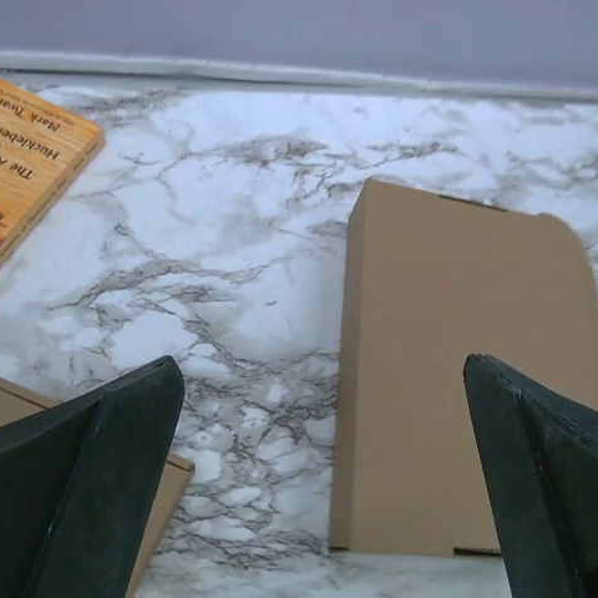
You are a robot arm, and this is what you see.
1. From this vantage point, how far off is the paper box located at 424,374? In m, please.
It's roughly 0.32 m from the lens.
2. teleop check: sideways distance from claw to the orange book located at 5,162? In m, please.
0.24 m to the left.
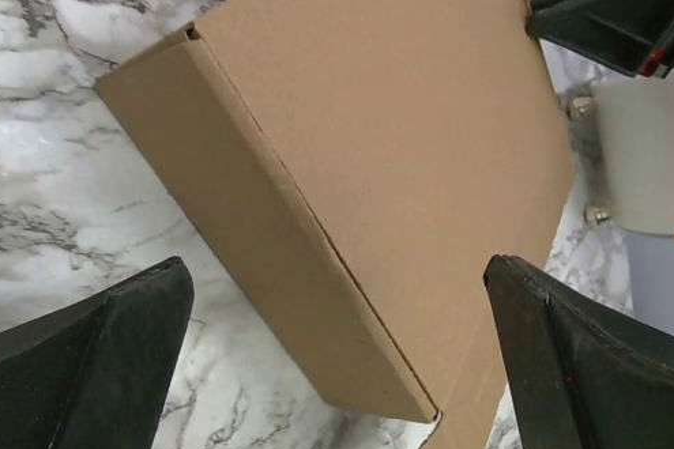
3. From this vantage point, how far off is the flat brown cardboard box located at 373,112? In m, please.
It's roughly 0.21 m from the lens.
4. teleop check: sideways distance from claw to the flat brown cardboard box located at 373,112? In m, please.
0.01 m to the right.
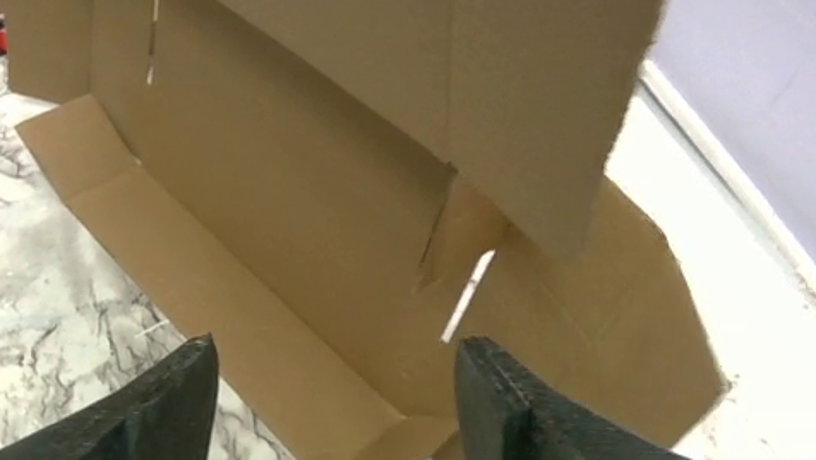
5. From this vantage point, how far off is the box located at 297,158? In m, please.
It's roughly 0.34 m from the lens.
